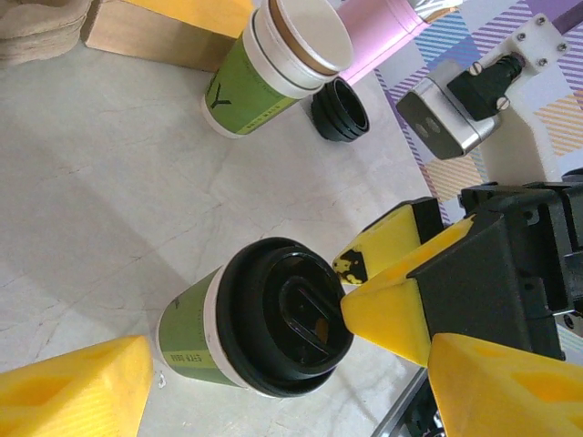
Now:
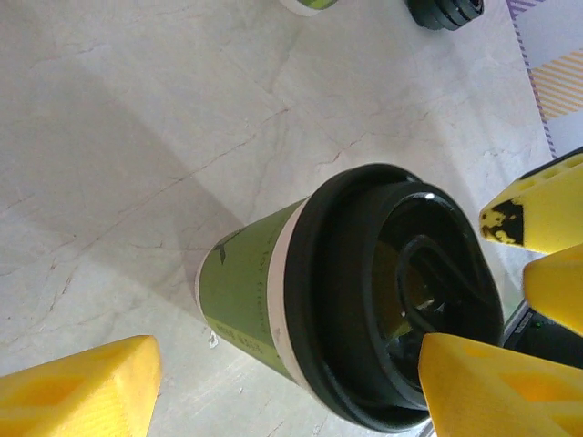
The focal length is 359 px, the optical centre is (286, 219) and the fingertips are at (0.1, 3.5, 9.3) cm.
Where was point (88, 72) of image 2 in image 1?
[75, 185]
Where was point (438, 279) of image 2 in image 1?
[312, 303]
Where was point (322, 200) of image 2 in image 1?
[236, 261]
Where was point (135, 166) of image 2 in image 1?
[105, 249]
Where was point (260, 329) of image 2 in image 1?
[199, 340]
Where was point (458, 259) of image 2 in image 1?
[324, 292]
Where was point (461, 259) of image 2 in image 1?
[326, 292]
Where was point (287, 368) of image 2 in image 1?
[215, 361]
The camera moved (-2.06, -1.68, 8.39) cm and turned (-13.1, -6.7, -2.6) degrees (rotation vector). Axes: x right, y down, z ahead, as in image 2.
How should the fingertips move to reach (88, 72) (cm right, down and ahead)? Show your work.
Match in image 1: (75, 185)
Lens distortion: small
Corrected for the turn = (75, 185) rotated by (13.1, 6.7, 2.6) degrees = (123, 95)
Parallax in x = 123 - 88 = 35 px
Pixels from centre = 123 - 286 = -163 px
Depth = (focal length × move right - pixels from centre × move ahead) / parallax = (359 × (-2.06) - (-163) × 8.39) / 35 = (-739.54 - (-1367.57)) / 35 = 628.03 / 35 = 17.9 cm
Right of the camera = (x - centre x) × depth / focal length = (88 - 286) × 17.9 / 359 = -9.9 cm
Down from the camera = (y - centre y) × depth / focal length = (72 - 219) × 17.9 / 359 = -7.3 cm
Offset = (right, down, depth) - fingertips = (-9.9, -7.3, 17.9) - (0.1, 3.5, 9.3) = (-10.0, -10.8, 8.6) cm
Between the fingers? no
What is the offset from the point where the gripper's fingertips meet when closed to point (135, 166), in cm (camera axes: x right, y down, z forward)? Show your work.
Match in image 1: (105, 249)
Lens distortion: small
Corrected for the turn = (105, 249) rotated by (13.1, 6.7, 2.6) degrees = (154, 160)
Parallax in x = 154 - 135 = 19 px
Pixels from centre = 154 - 286 = -132 px
Depth = (focal length × move right - pixels from centre × move ahead) / parallax = (359 × (-2.06) - (-132) × 8.39) / 19 = (-739.54 - (-1107.48)) / 19 = 367.94 / 19 = 19.4 cm
Right of the camera = (x - centre x) × depth / focal length = (135 - 286) × 19.4 / 359 = -8.2 cm
Down from the camera = (y - centre y) × depth / focal length = (166 - 219) × 19.4 / 359 = -2.9 cm
Offset = (right, down, depth) - fingertips = (-8.2, -2.9, 19.4) - (0.1, 3.5, 9.3) = (-8.3, -6.4, 10.1) cm
Between the fingers? no
